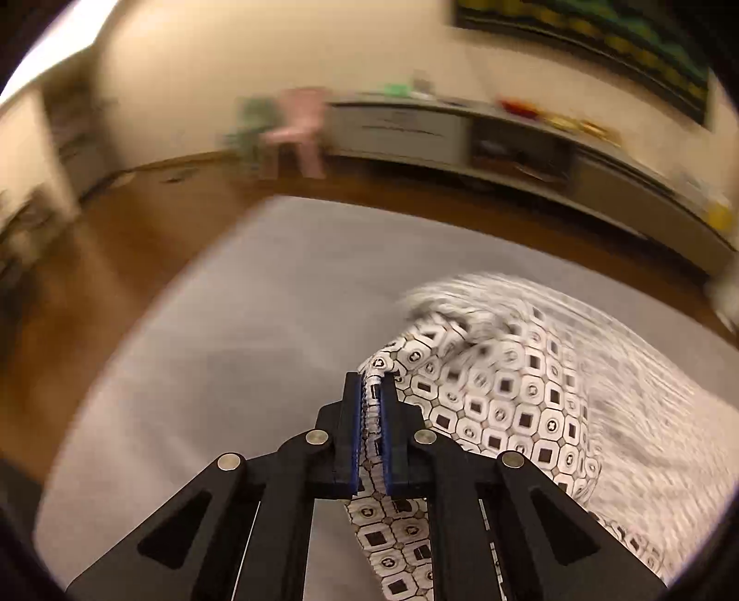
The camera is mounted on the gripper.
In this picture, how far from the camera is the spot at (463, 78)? 1.14 m
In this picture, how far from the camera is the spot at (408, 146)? 1.31 m
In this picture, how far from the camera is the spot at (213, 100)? 1.76 m
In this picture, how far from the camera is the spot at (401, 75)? 1.25 m
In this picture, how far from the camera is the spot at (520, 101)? 1.09 m
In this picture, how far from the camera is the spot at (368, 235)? 0.40 m
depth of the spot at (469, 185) 1.41 m
